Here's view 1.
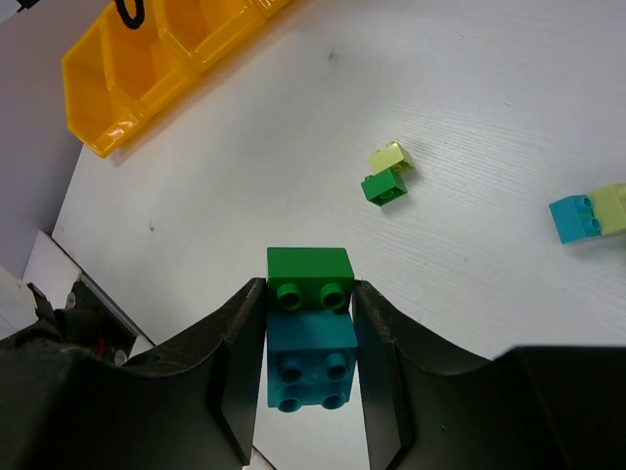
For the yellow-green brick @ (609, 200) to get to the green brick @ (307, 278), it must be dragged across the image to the left.
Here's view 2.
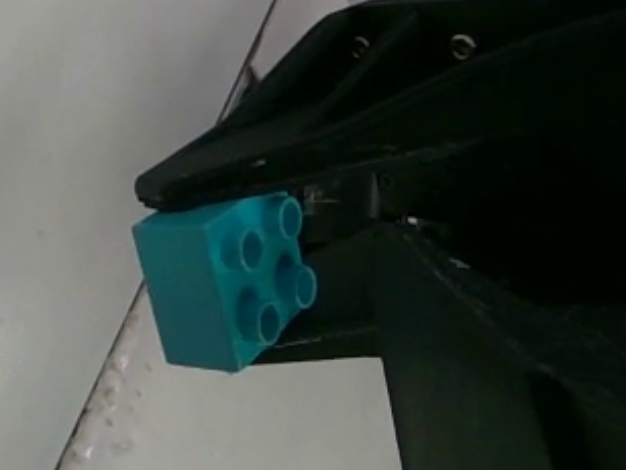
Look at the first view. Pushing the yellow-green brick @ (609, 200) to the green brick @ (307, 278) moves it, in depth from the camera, closer
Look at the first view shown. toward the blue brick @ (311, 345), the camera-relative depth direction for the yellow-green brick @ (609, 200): closer
